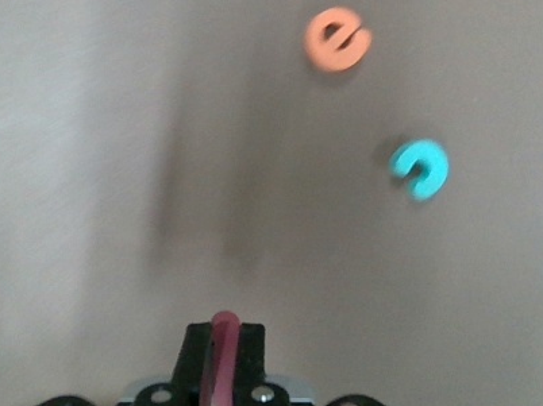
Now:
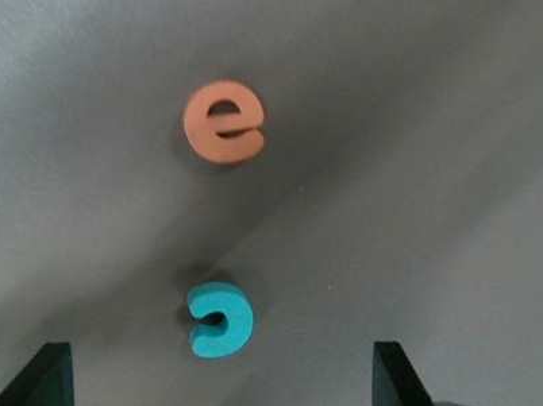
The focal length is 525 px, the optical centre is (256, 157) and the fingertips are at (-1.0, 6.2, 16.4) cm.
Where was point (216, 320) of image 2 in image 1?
[419, 168]
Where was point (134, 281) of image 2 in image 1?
[351, 179]
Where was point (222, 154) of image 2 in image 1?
[350, 59]
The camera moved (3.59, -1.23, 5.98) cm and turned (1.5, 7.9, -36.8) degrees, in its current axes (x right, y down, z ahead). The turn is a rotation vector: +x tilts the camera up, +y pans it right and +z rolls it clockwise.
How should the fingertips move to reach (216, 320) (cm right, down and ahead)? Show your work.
In image 1: (419, 168)
Lens distortion: small
Corrected for the turn = (419, 168) rotated by (-1.5, -7.9, 36.8) degrees = (306, 251)
Shift in x = 306 - 216 = 90 px
Pixels from centre = 306 - 256 = 50 px
Depth = (focal length * move right - pixels from centre * move ahead) / shift = (525 * 3.59 - 50 * 5.98) / 90 = (1884.75 - 299) / 90 = 1585.75 / 90 = 17.6 cm
Right of the camera = (x - centre x) * depth / focal length = (216 - 256) * 17.6 / 525 = -1.3 cm
Down from the camera = (y - centre y) * depth / focal length = (320 - 157) * 17.6 / 525 = 5.5 cm
Offset = (right, down, depth) - fingertips = (-1.3, 5.5, 17.6) - (-1.0, 6.2, 16.4) = (-0.3, -0.7, 1.2) cm
If I closed now, would that point be between the fingertips? maybe
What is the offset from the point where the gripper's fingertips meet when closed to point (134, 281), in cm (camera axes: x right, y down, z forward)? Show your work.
In image 1: (351, 179)
Lens distortion: small
Corrected for the turn = (351, 179) rotated by (-1.5, -7.9, 36.8) degrees = (247, 221)
Shift in x = 247 - 134 = 113 px
Pixels from centre = 247 - 256 = -9 px
Depth = (focal length * move right - pixels from centre * move ahead) / shift = (525 * 3.59 - (-9) * 5.98) / 113 = (1884.75 - (-53.82)) / 113 = 1938.57 / 113 = 17.2 cm
Right of the camera = (x - centre x) * depth / focal length = (134 - 256) * 17.2 / 525 = -4.0 cm
Down from the camera = (y - centre y) * depth / focal length = (281 - 157) * 17.2 / 525 = 4.1 cm
Offset = (right, down, depth) - fingertips = (-4.0, 4.1, 17.2) - (-1.0, 6.2, 16.4) = (-3.0, -2.1, 0.8) cm
If I closed now, would that point be between the fingertips? no
